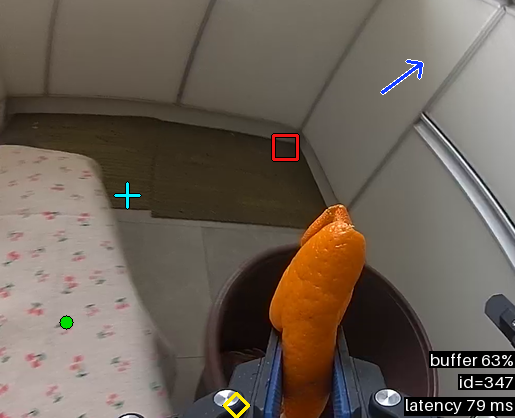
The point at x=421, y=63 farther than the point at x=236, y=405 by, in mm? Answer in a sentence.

That's about 492 millimetres.

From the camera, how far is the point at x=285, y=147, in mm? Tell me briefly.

1055 millimetres from the camera.

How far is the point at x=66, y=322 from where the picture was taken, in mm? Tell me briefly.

Somewhere near 230 millimetres.

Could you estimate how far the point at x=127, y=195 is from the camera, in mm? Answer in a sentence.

I'd say 687 millimetres.

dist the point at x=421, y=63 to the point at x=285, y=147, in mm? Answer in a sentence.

I get 559 millimetres.

